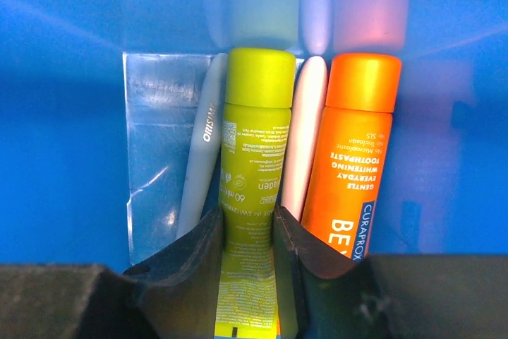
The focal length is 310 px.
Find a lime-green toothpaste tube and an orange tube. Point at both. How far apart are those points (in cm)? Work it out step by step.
Lime-green toothpaste tube: pixel (252, 142), depth ~ 12.3 cm
Orange tube: pixel (348, 155), depth ~ 12.9 cm
Offset in the image plane ~ 4.1 cm
Depth offset = 12.9 - 12.3 = 0.6 cm
Straight-line distance = sqrt(offset in the image plane**2 + depth offset**2) = sqrt(4.1**2 + 0.6**2) = 4.1 cm
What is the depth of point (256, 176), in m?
0.13
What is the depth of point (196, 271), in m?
0.07
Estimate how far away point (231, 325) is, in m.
0.15
